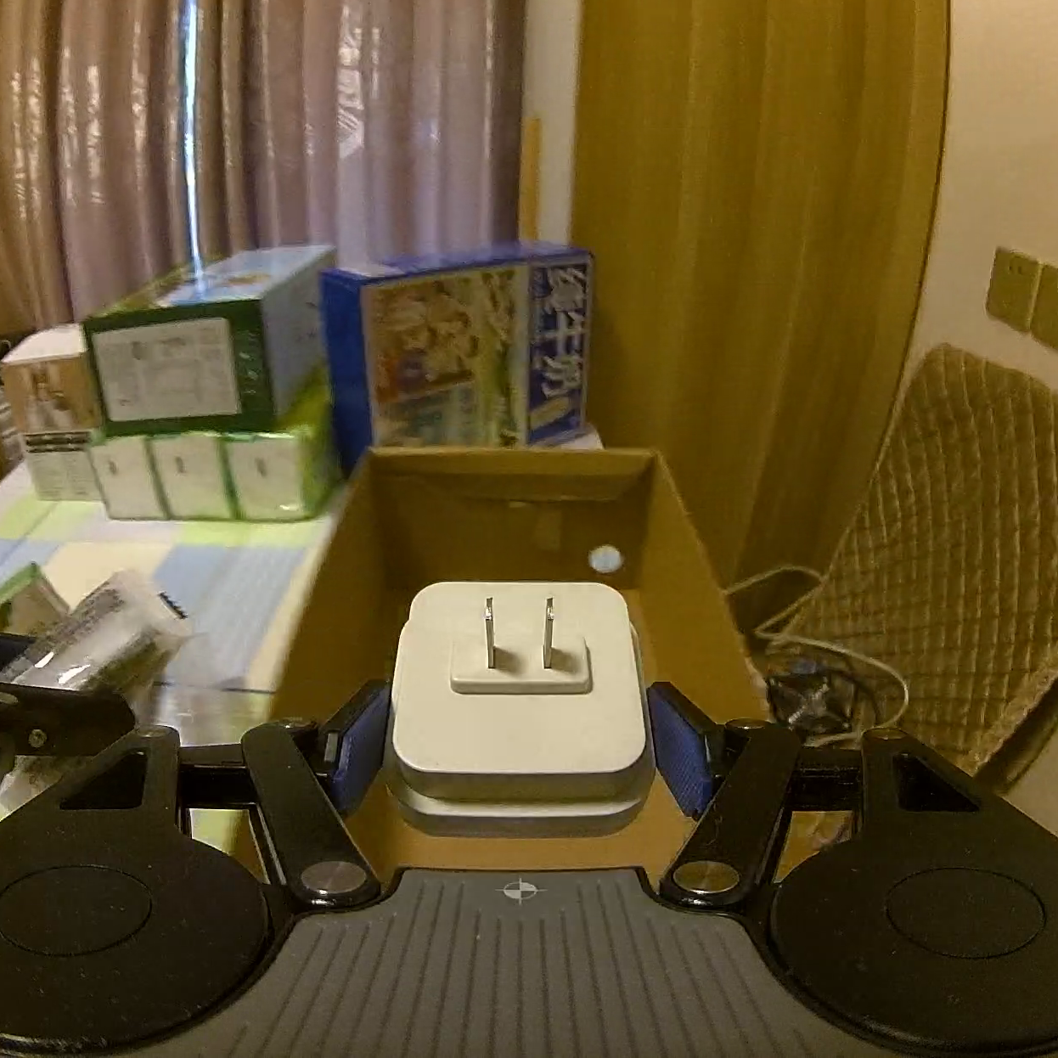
Not the length, the width: how wide is the white plug adapter?
It's about 50 mm across.
Estimate how far from the lens the brown cardboard box seen at (428, 515) is.
476 mm.
Kindly provide the distance between the white plug adapter seen at (518, 730) and the brown cardboard box seen at (428, 515).
Looks like 370 mm.
